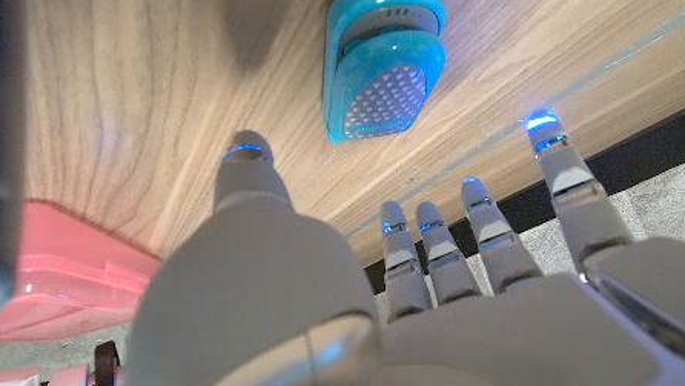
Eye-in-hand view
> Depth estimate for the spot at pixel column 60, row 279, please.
About 0.231 meters from the camera.
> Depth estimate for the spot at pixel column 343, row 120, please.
About 0.170 meters from the camera.
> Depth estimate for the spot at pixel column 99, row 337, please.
About 0.703 meters from the camera.
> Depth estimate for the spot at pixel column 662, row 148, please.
About 0.386 meters from the camera.
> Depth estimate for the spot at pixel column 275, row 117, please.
About 0.214 meters from the camera.
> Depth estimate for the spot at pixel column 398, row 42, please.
About 0.131 meters from the camera.
